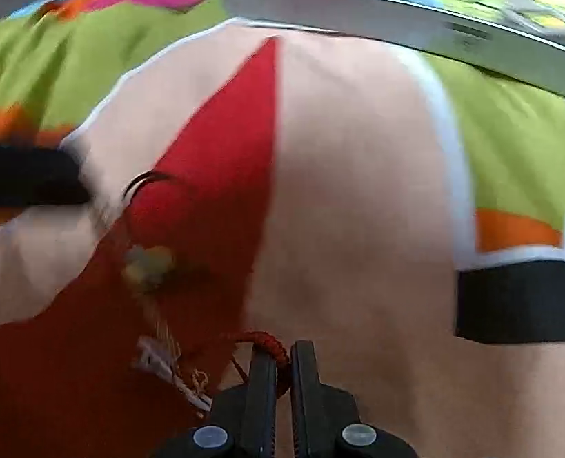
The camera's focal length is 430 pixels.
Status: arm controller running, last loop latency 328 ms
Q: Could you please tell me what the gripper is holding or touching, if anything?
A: The gripper's tips are at a thin dark red cord, which it appears to be holding or touching.
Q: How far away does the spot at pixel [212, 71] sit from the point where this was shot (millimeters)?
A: Close to 280 mm.
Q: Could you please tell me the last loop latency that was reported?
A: 328 ms
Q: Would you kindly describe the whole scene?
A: A dark two-fingered gripper reaches in from the bottom edge over a colourful patterned fabric in beige, red, green, orange and white. A reddish cord is at its tips, with a blurry string of small pale and yellowish pieces nearby. Black objects show at the left and right edges, and part of a silvery-grey object is visible at the top right.
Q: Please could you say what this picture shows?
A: It shows a dark gripper with its tips at a reddish cord, above a brightly coloured patterned fabric.
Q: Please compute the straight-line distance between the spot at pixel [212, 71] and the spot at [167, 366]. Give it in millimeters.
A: Around 200 mm, point to point.
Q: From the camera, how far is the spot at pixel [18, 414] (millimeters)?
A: 143 mm or so.
